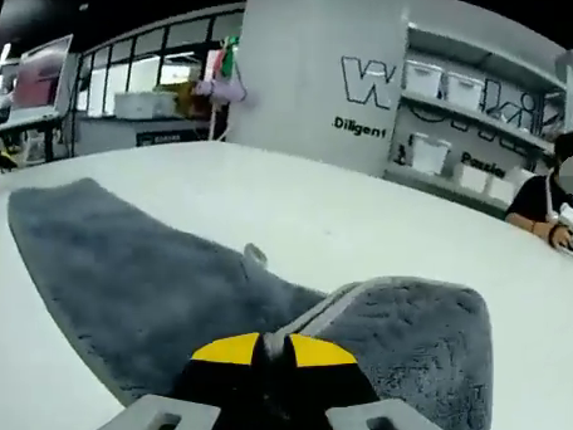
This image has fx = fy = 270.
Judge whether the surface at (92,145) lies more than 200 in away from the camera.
No.
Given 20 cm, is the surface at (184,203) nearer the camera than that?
No.
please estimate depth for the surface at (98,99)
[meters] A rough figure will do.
It's roughly 4.49 m from the lens.
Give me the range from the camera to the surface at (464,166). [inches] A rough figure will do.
Roughly 66 in from the viewpoint.
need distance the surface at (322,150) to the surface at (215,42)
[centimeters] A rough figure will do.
Close to 249 cm.
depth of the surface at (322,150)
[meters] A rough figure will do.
Maybe 2.61 m.
